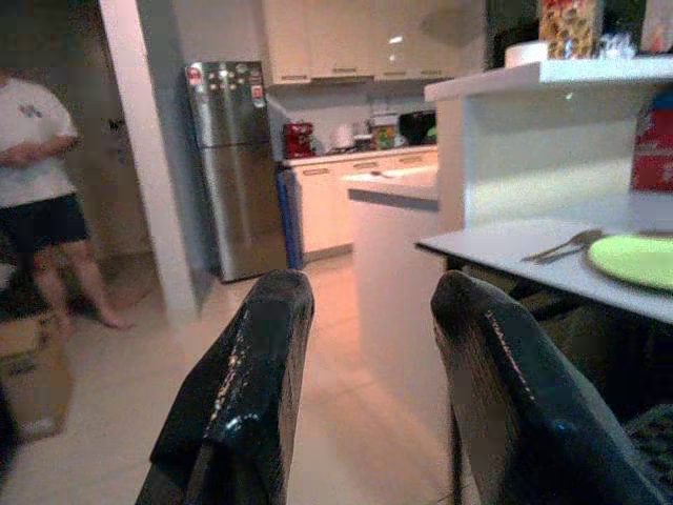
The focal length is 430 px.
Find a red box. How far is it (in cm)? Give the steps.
Pixel: (653, 168)
Opposite edges: (651, 189), (653, 153)
Apparent size = √((653 − 651)² + (189 − 153)²) = 36 px
Real size ≈ 8.8 cm
Distance from the camera = focal length × real size / apparent size = 430 × 8.8 / 36 = 105.1 cm
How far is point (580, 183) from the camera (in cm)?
103.9
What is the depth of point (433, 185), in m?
1.00
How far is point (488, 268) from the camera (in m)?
0.68
